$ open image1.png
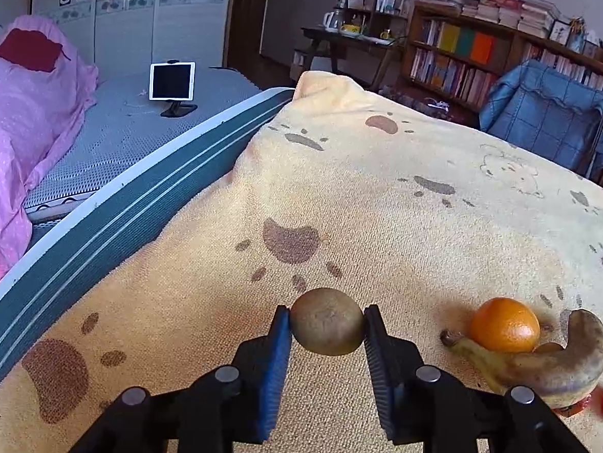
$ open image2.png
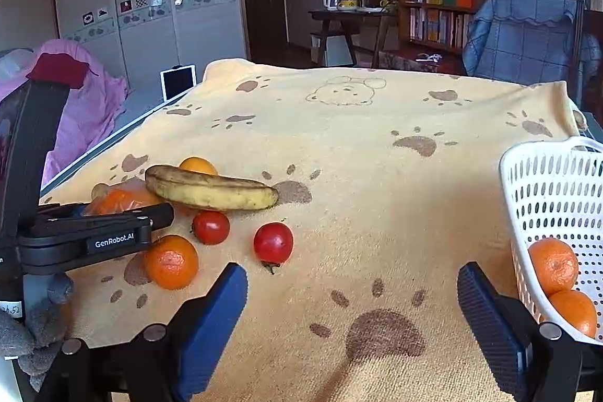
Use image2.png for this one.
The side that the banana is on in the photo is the left.
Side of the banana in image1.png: right.
